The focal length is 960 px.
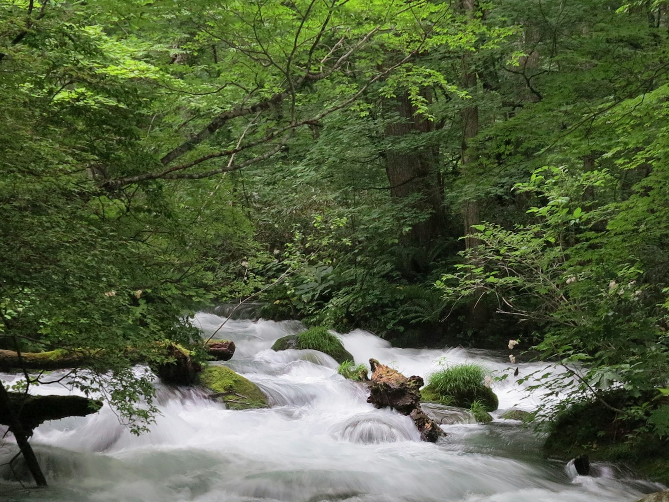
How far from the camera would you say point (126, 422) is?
38.4 feet

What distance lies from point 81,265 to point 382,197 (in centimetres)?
1414

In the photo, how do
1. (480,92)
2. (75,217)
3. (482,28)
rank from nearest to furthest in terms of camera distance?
1. (75,217)
2. (482,28)
3. (480,92)

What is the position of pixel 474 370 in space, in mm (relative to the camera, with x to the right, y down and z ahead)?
(2418, 2051, 16194)

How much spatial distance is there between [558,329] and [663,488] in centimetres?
227

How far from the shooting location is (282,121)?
35.1 ft

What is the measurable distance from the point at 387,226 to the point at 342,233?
1070 mm

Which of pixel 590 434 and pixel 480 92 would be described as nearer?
pixel 590 434

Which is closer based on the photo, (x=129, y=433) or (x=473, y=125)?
(x=129, y=433)

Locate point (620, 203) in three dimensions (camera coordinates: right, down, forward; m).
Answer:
(2.78, -0.45, 9.25)

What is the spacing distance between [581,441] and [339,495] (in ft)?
12.1

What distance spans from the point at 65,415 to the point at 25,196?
426 cm

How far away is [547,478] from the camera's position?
1153 cm

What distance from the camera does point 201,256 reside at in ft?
35.9

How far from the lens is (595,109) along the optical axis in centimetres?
857

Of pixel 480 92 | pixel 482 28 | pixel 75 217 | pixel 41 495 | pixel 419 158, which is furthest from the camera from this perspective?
pixel 419 158

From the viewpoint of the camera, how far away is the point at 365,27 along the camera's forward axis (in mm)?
10094

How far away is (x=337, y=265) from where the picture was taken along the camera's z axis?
872 inches

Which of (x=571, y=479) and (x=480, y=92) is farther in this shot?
(x=480, y=92)

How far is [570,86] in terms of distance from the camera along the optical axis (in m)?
10.3

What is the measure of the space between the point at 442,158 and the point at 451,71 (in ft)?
9.65

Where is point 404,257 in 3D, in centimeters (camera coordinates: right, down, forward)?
(162, 18, 2201)

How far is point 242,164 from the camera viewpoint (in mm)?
9745
